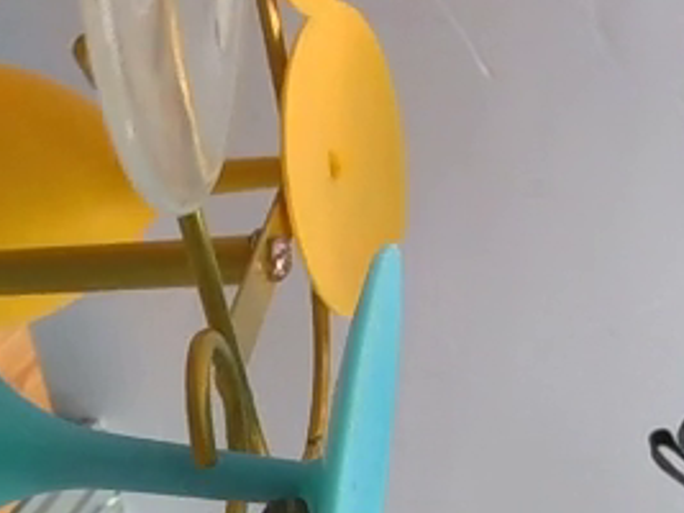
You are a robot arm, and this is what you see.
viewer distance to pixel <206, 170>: 0.13 metres
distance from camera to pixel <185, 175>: 0.12 metres
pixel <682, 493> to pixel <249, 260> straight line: 0.61 metres
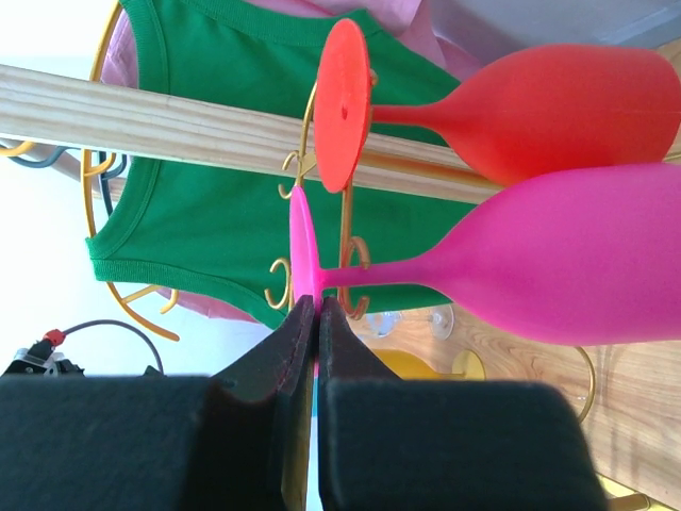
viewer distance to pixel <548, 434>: 0.03 metres
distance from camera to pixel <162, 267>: 0.40 metres
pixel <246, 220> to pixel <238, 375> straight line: 0.34 metres
